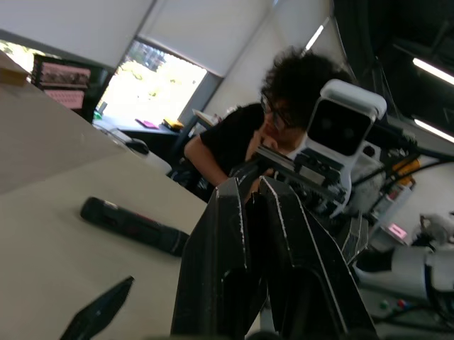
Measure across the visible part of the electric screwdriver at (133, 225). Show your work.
Real span ≈ 3.2 cm
Edge pixels: (129, 237), (138, 214)
Apparent span = √((138 - 129)² + (237 - 214)²) = 25 px
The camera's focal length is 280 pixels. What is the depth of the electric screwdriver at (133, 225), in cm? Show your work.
Depth = focal length · real span / apparent span = 280 · 3.2 / 25 = 35.8 cm
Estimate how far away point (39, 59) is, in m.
0.741
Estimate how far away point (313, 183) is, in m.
0.203
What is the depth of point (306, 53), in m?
0.764
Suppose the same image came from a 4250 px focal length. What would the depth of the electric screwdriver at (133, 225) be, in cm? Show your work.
Depth = focal length · real span / apparent span = 4250 · 3.2 / 25 = 544.0 cm
